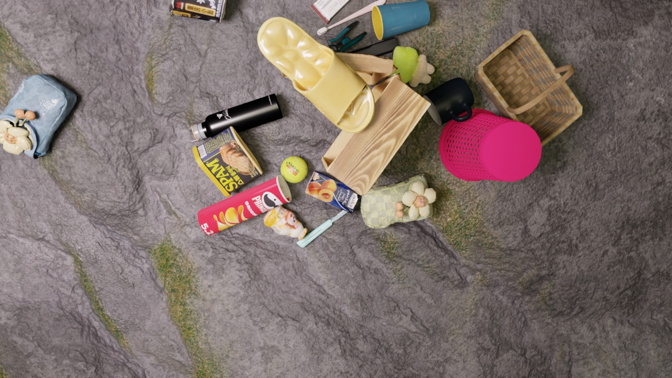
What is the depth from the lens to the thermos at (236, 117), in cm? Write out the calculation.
Opposite edges: (192, 134), (279, 105)
True span parallel to the image plane ≈ 21.8 cm
Span in the image = sqrt((279 - 192)^2 + (134 - 105)^2) = 92 px
Focal length ≈ 480 px
Distance = focal length * true span / span in the image = 480 * 21.8 / 92 = 113.7 cm
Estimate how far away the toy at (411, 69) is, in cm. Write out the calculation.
Opposite edges: (394, 66), (434, 66)
True span parallel to the image plane ≈ 9.6 cm
Span in the image = 434 - 394 = 40 px
Distance = focal length * true span / span in the image = 480 * 9.6 / 40 = 115.2 cm
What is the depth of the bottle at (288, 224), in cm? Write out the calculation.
Opposite edges: (268, 211), (304, 235)
True span parallel to the image plane ≈ 10.9 cm
Span in the image = sqrt((304 - 268)^2 + (235 - 211)^2) = 43 px
Distance = focal length * true span / span in the image = 480 * 10.9 / 43 = 121.7 cm
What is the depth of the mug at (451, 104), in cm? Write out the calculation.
Opposite edges: (427, 110), (473, 95)
True span parallel to the image plane ≈ 11.5 cm
Span in the image = sqrt((473 - 427)^2 + (110 - 95)^2) = 48 px
Distance = focal length * true span / span in the image = 480 * 11.5 / 48 = 115.0 cm
